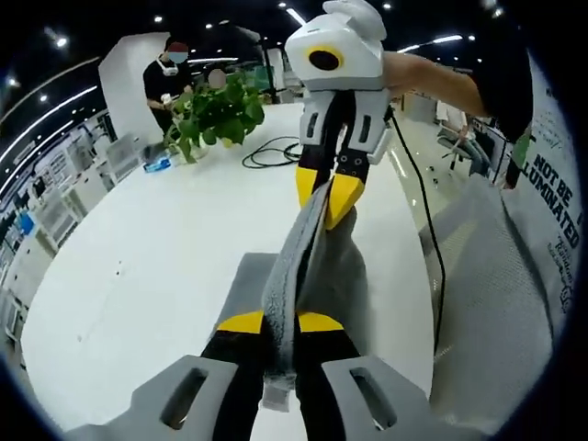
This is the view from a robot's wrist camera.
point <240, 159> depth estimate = 626 millimetres
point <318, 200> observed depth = 146 millimetres
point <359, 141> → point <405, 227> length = 272 millimetres
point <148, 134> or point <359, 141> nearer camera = Point <359, 141>
